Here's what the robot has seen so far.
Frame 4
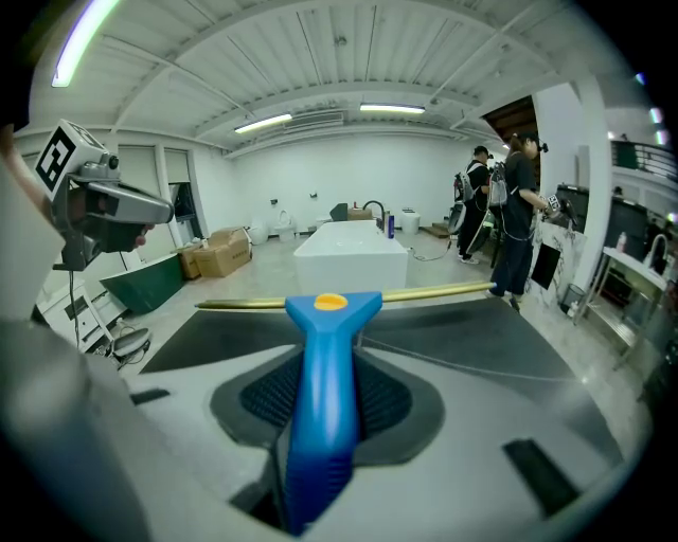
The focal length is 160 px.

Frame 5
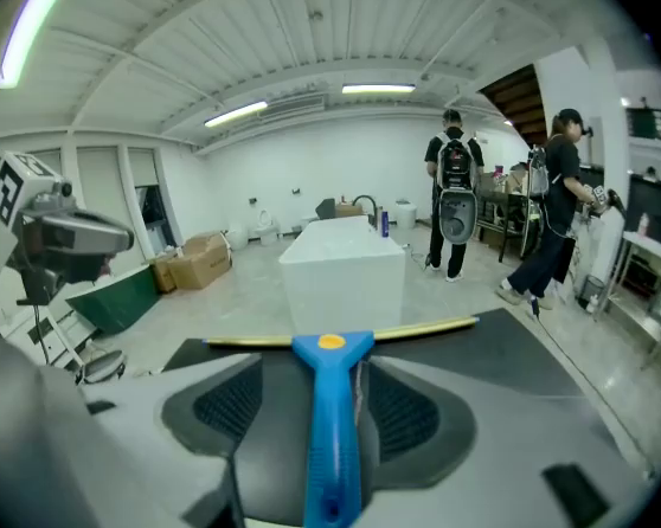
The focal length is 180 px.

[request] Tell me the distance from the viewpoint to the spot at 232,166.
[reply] about 361 cm
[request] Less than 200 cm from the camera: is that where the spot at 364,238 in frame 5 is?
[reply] yes
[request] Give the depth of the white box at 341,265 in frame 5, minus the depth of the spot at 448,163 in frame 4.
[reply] -206 cm
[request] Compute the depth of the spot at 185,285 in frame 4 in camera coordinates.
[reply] about 211 cm
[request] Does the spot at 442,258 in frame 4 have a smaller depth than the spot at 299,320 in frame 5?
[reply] no
